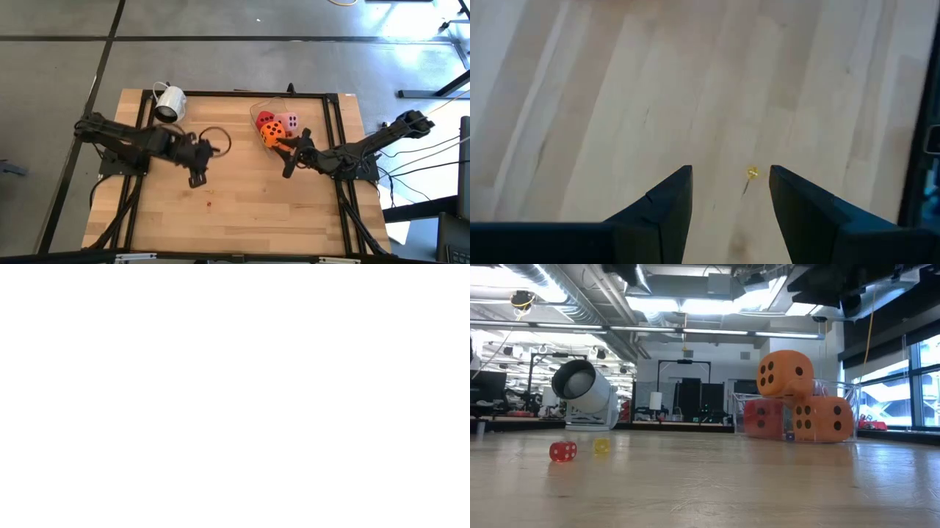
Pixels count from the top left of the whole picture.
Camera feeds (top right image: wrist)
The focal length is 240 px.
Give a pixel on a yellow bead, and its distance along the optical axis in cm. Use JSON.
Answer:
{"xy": [752, 174], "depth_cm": 36.5}

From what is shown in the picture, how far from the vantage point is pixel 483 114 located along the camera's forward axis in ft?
1.077

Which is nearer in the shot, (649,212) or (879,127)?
(649,212)

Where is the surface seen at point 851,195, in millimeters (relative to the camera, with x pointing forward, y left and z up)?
(369, -225, -96)

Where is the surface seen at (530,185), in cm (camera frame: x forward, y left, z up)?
(32.5, 24.5, -7.1)

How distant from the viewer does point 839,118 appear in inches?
15.04

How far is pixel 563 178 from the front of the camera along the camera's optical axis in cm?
33.2

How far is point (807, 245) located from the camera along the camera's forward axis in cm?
7.4

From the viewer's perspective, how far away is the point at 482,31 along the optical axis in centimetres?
33.9

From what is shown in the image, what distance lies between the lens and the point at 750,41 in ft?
1.254

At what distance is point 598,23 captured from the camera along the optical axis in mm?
360

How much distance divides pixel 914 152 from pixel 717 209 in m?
0.324

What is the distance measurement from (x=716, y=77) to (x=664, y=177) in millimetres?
173

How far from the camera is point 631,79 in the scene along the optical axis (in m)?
0.357

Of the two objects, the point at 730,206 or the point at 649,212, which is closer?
the point at 649,212

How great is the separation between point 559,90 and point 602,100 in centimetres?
6.2

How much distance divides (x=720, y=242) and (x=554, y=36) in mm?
394
